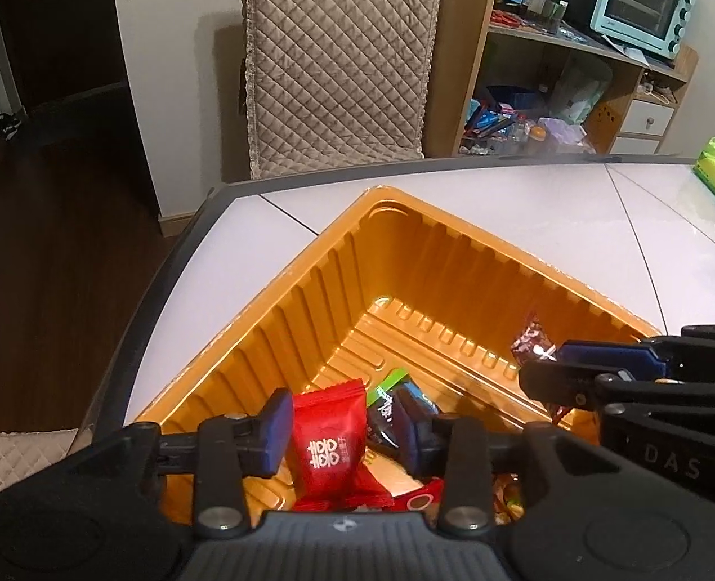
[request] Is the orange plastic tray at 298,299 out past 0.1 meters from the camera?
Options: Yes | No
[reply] Yes
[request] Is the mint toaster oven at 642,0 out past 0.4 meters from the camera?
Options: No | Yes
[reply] Yes
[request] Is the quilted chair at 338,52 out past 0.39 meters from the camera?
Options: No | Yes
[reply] Yes
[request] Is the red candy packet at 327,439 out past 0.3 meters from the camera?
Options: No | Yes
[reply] No
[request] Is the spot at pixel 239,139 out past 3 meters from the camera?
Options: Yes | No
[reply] No
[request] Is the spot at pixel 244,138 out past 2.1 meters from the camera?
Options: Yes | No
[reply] No
